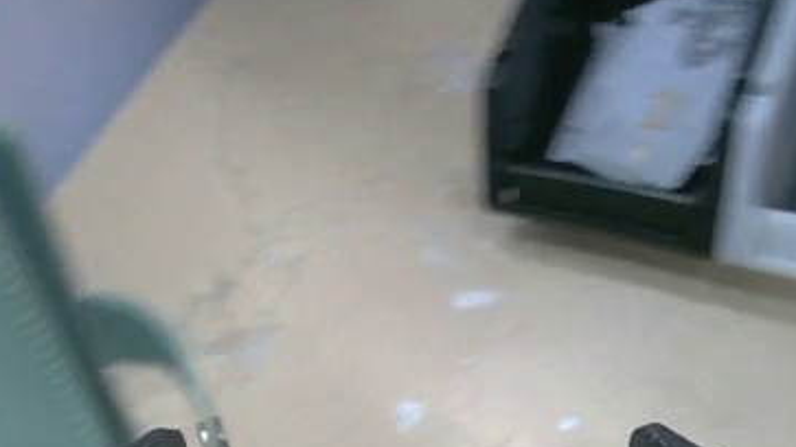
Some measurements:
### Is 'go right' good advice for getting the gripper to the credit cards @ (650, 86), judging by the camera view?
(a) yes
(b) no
a

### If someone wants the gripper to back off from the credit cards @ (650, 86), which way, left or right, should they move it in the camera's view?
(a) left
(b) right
a

